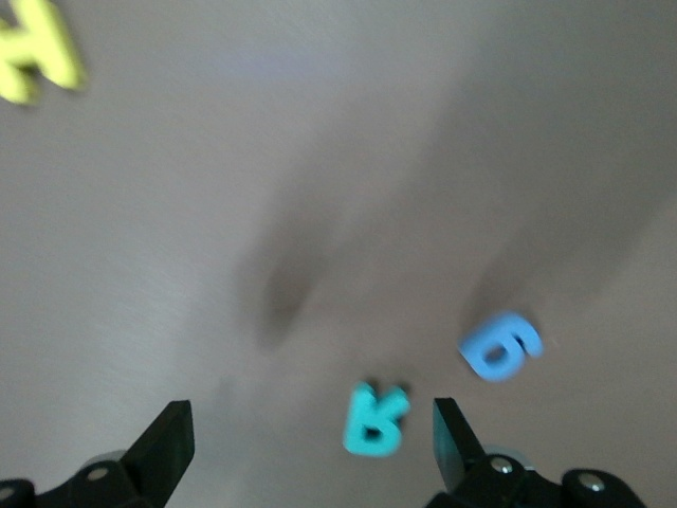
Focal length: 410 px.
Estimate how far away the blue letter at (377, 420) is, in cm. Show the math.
Actual span ≈ 2.3 cm
Opposite edges: (348, 415), (396, 424)
Span in the image = sqrt((396 - 348)^2 + (424 - 415)^2) = 49 px
Distance from the camera = focal length * actual span / span in the image = 410 * 2.3 / 49 = 19.2 cm
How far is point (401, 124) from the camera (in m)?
0.17
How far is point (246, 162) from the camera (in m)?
0.17
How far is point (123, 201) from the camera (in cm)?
17.4
